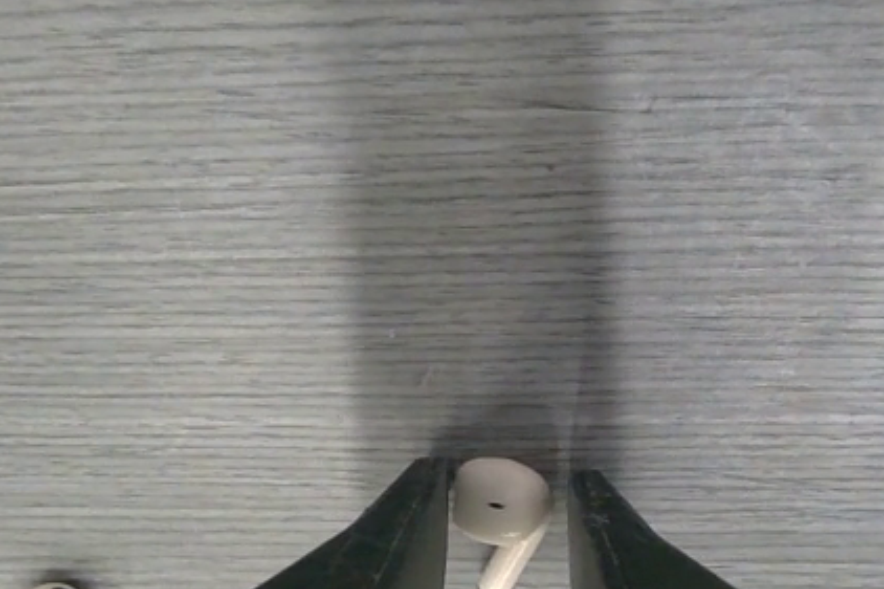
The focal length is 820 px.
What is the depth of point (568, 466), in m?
0.149
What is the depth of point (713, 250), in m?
0.131
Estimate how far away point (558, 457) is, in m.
0.148
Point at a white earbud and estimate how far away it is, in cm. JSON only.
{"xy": [503, 499], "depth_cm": 14.5}
